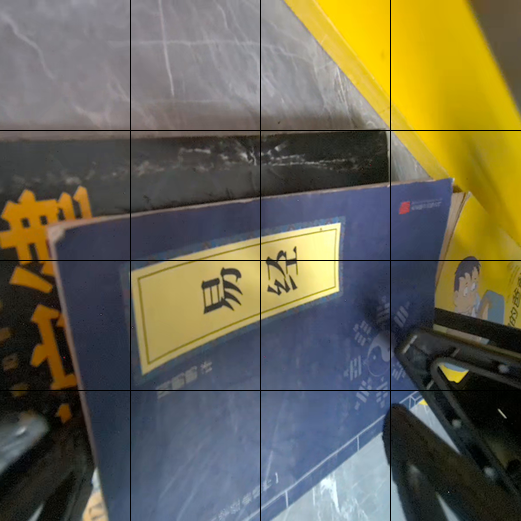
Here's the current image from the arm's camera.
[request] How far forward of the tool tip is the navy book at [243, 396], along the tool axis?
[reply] 1.5 cm
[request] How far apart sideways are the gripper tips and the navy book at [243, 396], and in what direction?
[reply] right 0.1 cm
